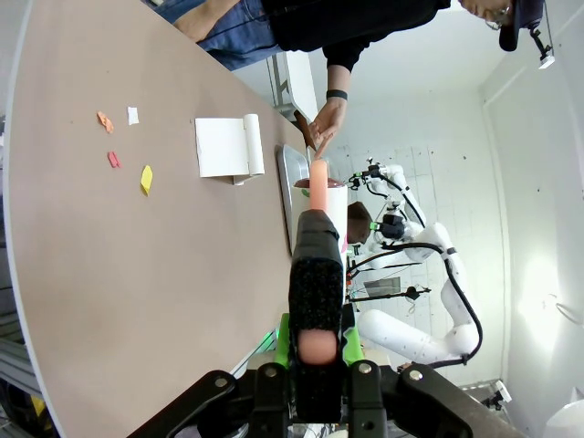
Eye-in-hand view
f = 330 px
**Question:** Roughly how far is the point at 380,278 from the point at 175,257 in the actual scene (cm)? Number only.
**Answer:** 287.1

**Question:** How far from the point at 437,201 is the point at 162,115 (cm)? Number only.
**Answer:** 375.2

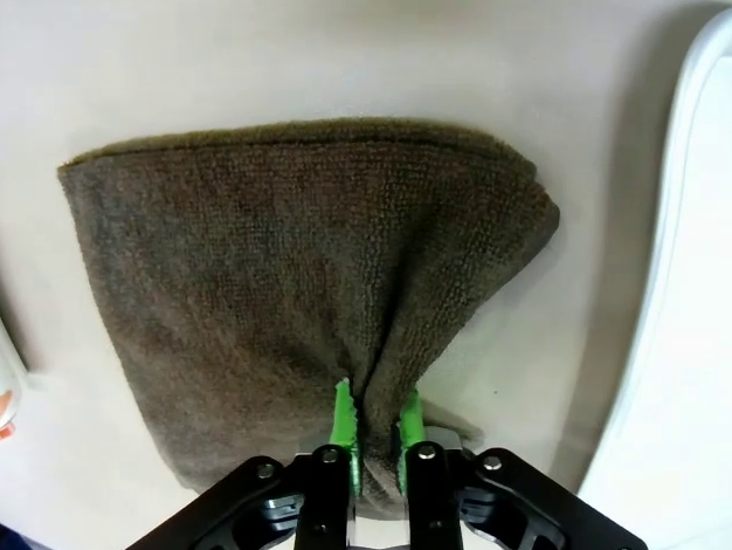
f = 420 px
**Question:** Roughly how far is the point at 513,42 from the point at 273,434 in the actual scene (cm)? Number only.
**Answer:** 16.4

**Question:** How far from the point at 400,410 is the point at 409,96 (cm)? Number only.
**Answer:** 9.4

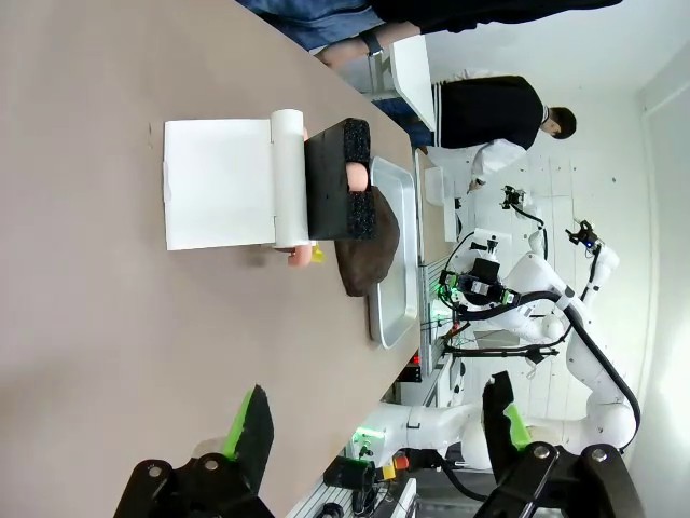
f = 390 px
**Question:** Roughly how far is the point at 84,165 from the point at 205,15 in the actual scene (cm)? Number only.
**Answer:** 20.0

**Question:** How far from the point at 58,57 is the point at 122,435 (cm)? Number only.
**Answer:** 25.9

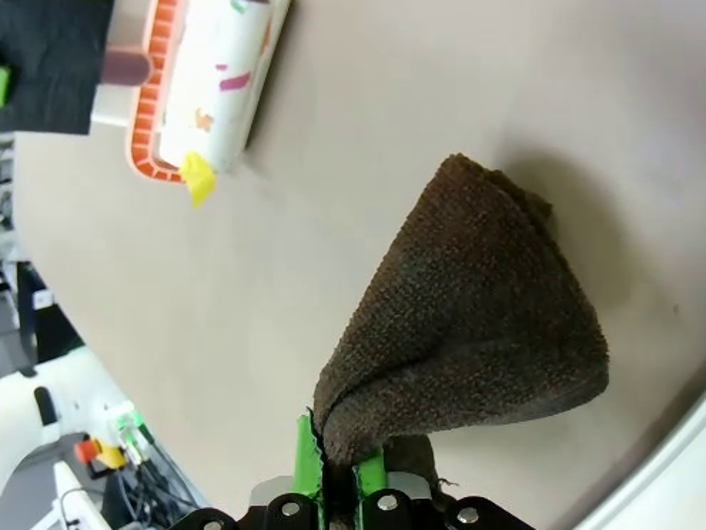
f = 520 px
**Question:** Roughly how far is the point at 171,205 from the point at 191,107 in the actual scene (cm)? Number only.
**Answer:** 13.8

**Question:** How far from the point at 0,241 is the point at 193,526 (cm)? Number only.
**Answer:** 231.6

